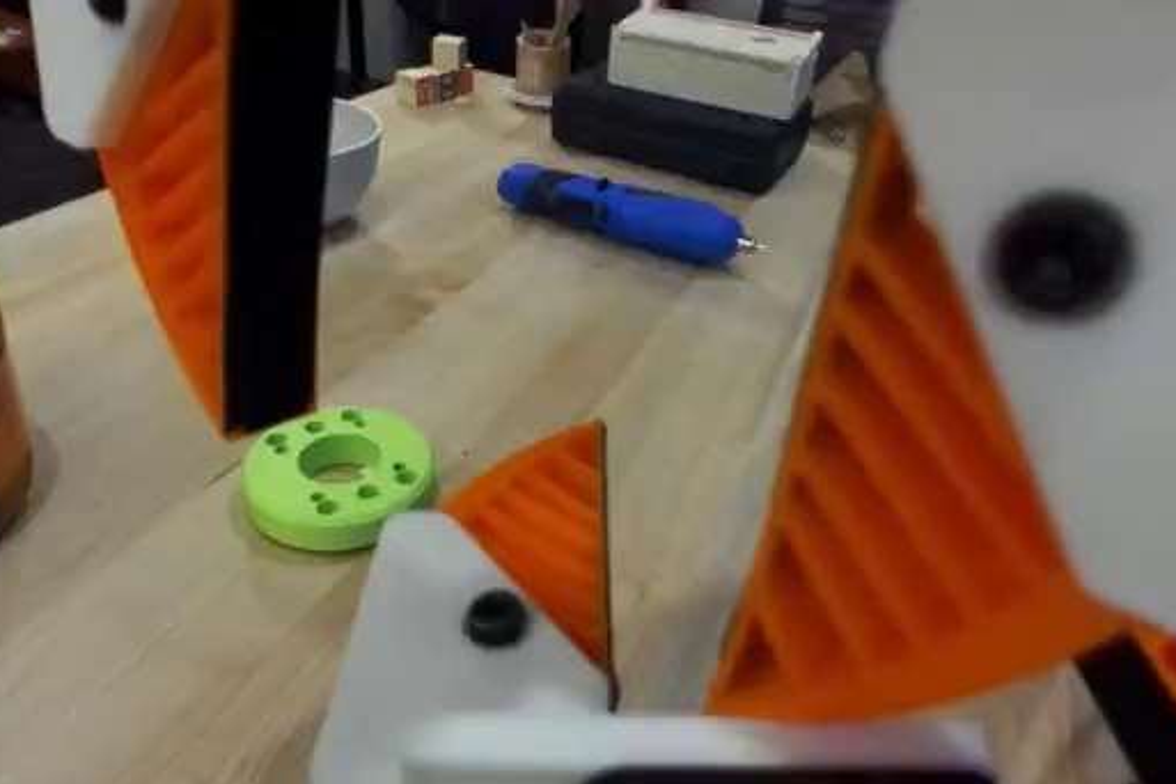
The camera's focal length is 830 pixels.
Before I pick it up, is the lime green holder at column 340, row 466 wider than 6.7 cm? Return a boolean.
true

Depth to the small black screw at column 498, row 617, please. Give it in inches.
4.6 in.

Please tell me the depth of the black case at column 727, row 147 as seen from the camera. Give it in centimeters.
I'd estimate 77.2 cm.

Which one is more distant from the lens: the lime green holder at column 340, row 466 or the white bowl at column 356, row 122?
The white bowl sits farther back.

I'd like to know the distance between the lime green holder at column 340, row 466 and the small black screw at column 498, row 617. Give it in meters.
roughly 0.323 m

